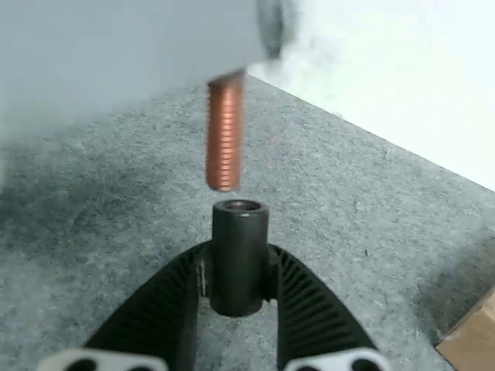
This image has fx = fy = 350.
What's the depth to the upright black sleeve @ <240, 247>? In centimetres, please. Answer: Roughly 11.7 centimetres from the viewpoint.
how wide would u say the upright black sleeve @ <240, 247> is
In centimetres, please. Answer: The upright black sleeve @ <240, 247>: about 2.0 centimetres.
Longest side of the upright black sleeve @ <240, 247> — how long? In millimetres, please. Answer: Looks like 42 millimetres.
